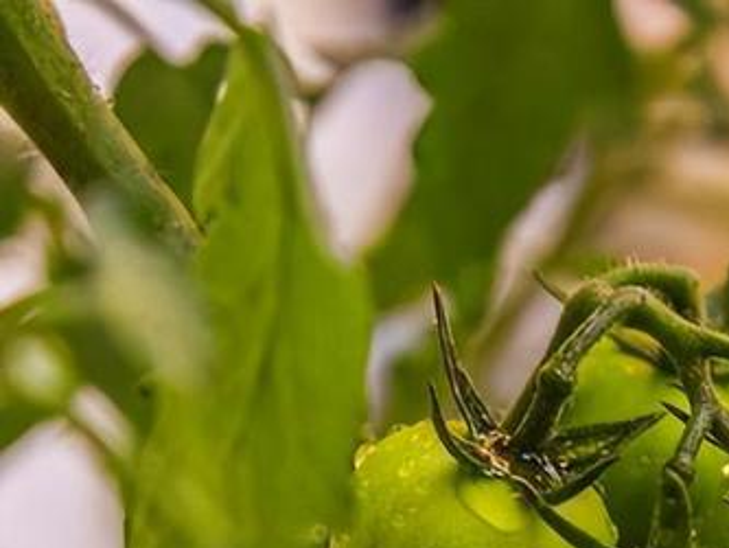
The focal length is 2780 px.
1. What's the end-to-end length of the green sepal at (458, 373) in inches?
0.9
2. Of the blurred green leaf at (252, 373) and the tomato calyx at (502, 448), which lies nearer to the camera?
blurred green leaf
